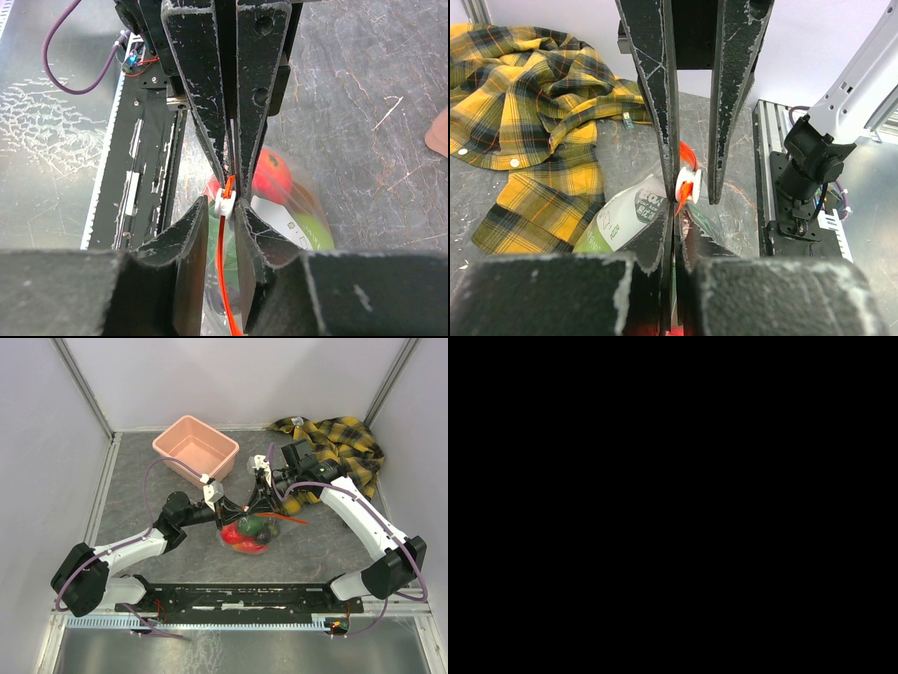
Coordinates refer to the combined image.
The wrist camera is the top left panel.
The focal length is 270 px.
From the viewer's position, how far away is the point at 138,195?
0.45 meters

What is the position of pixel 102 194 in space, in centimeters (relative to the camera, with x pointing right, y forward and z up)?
(-20.3, 45.5, -4.2)

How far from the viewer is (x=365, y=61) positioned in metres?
0.43

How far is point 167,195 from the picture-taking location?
435mm

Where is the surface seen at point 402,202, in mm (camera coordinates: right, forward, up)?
(238, 360, -45)

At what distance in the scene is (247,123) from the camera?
0.14 metres

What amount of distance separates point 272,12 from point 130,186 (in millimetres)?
398

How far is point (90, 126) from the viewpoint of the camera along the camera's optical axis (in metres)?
0.50

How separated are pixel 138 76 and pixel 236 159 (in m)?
0.43

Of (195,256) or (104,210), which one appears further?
(104,210)

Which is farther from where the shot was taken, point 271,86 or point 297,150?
point 297,150

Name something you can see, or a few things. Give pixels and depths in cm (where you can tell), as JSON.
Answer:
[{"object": "orange-red zip strip", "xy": [222, 277]}, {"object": "white slider", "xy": [226, 200], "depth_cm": 14.9}]

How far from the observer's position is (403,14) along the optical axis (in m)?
0.43

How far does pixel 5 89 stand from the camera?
0.57 metres

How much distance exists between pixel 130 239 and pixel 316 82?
38.4 centimetres

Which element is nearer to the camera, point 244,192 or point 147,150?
point 244,192

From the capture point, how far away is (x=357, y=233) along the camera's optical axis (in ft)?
1.19

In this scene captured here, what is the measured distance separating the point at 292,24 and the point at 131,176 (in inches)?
15.38
